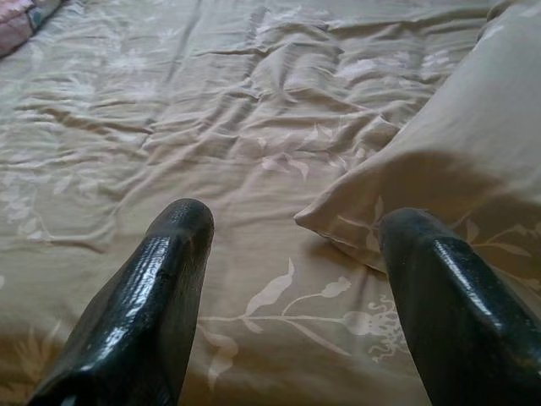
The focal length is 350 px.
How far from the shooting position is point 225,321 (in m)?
0.335

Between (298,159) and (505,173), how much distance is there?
9.20 inches

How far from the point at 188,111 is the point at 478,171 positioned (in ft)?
1.333

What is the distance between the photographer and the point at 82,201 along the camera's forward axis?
1.439ft

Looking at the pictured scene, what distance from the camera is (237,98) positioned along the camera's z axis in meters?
0.536

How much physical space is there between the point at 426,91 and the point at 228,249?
1.252ft

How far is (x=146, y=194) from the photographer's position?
0.435 m

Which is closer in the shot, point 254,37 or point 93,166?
point 93,166

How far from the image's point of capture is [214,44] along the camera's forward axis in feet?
2.092

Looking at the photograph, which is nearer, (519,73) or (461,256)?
(461,256)

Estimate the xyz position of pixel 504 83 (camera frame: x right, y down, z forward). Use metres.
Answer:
(0.241, -0.127, 0.352)

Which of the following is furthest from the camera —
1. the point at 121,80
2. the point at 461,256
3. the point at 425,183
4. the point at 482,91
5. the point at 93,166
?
the point at 121,80

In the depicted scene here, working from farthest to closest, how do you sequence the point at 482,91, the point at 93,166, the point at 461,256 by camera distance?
1. the point at 93,166
2. the point at 482,91
3. the point at 461,256

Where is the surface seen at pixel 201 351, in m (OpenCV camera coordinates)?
(-0.069, 0.142, 0.329)

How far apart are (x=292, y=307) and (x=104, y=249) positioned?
8.99 inches

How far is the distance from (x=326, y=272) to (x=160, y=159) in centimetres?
27.7

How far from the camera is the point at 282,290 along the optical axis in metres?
0.343

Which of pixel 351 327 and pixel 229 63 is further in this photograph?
pixel 229 63

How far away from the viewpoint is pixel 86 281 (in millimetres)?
374

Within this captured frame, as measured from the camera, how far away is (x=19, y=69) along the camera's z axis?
25.32 inches

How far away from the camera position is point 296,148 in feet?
1.505

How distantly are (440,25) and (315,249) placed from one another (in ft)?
1.658

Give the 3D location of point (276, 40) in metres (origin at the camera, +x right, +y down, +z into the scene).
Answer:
(0.007, -0.303, 0.625)
